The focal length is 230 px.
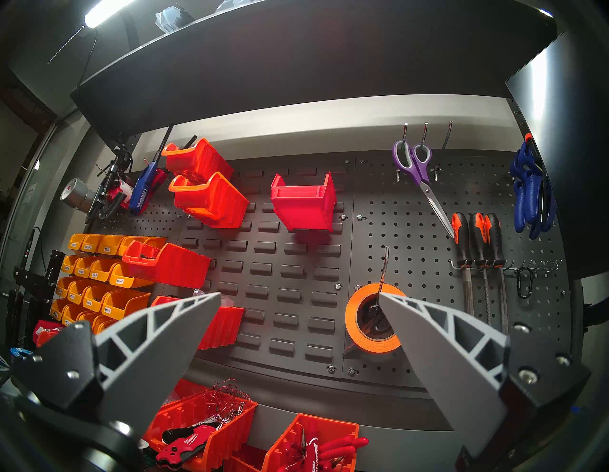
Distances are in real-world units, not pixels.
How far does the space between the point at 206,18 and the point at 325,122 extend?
0.468 metres

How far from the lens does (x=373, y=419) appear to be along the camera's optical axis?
357 millimetres

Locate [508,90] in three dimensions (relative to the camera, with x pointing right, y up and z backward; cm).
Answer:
(54.0, 37.5, -46.9)

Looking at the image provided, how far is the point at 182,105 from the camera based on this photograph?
687 millimetres

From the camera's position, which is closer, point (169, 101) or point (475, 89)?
point (475, 89)

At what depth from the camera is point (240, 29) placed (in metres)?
0.459

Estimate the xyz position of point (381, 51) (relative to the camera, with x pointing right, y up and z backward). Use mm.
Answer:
(187, 419, -471)

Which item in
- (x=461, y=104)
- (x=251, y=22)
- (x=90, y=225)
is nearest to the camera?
(x=251, y=22)

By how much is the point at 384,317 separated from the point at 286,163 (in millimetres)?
426

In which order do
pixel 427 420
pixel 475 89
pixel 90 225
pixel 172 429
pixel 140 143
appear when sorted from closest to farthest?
pixel 172 429 → pixel 427 420 → pixel 475 89 → pixel 90 225 → pixel 140 143

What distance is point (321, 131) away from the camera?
2.513 ft

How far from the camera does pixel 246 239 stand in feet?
1.802

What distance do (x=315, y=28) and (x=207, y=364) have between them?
0.768 meters

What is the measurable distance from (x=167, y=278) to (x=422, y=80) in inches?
29.03

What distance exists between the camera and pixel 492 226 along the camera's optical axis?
1.285ft

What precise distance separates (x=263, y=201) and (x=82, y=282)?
61.5 cm

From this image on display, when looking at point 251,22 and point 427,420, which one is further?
point 251,22

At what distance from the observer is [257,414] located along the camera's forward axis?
36.9cm

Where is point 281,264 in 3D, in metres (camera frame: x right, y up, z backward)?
(-0.042, -0.067, -0.504)

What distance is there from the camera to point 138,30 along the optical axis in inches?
30.69

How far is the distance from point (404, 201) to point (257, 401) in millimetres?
506

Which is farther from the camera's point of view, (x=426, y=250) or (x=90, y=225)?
(x=90, y=225)

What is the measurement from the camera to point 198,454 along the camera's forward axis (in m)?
0.240
